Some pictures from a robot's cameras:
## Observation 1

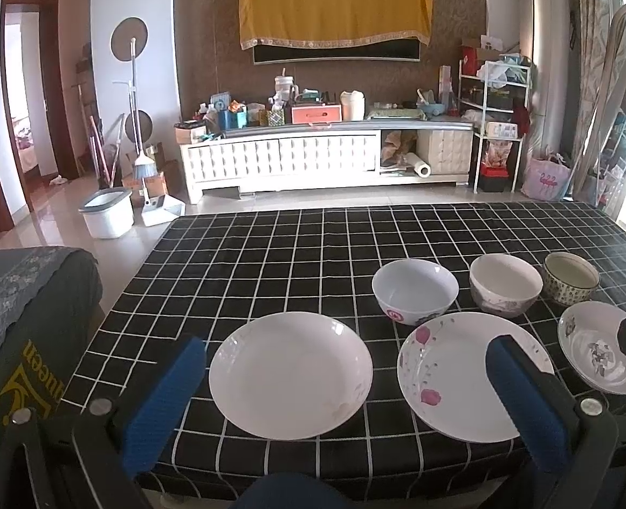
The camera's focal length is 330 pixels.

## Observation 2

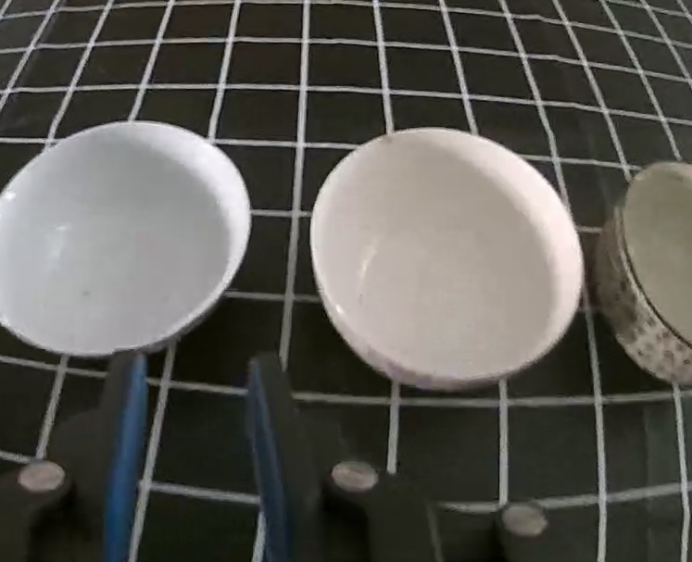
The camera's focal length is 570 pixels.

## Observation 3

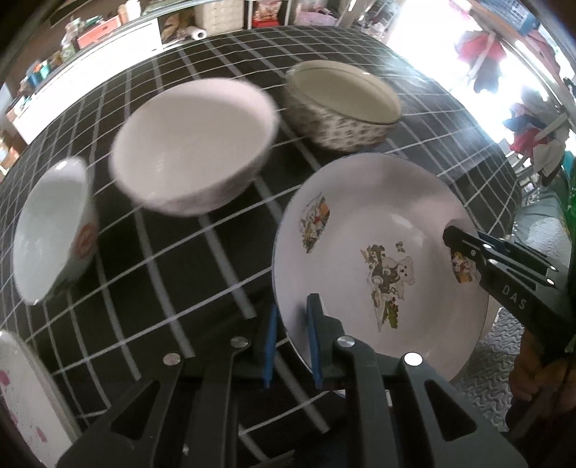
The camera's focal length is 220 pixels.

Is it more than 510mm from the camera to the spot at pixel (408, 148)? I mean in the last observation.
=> No.
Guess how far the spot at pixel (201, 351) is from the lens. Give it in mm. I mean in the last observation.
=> Approximately 122mm.
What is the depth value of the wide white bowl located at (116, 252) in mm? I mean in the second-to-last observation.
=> Approximately 249mm.
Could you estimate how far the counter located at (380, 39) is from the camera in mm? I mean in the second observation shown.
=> It's 360mm away.
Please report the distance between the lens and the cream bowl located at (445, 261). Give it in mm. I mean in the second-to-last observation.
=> Approximately 253mm.
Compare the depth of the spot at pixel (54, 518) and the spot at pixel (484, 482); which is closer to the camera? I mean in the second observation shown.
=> Going with the spot at pixel (54, 518).
